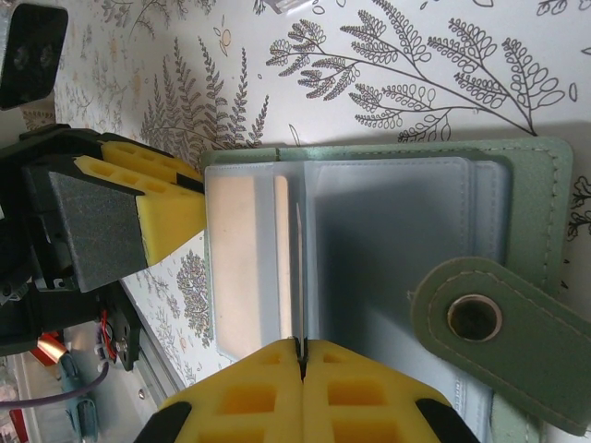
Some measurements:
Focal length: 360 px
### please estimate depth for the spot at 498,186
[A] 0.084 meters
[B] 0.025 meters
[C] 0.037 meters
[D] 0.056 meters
A

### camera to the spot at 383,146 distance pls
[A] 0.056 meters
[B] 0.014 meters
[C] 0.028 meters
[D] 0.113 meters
D

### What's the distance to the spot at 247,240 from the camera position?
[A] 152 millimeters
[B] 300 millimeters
A

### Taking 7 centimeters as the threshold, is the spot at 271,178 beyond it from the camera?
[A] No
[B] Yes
B

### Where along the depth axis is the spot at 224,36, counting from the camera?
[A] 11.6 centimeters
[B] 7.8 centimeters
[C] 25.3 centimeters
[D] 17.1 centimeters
D

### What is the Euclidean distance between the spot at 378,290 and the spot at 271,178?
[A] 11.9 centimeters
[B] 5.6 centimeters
B

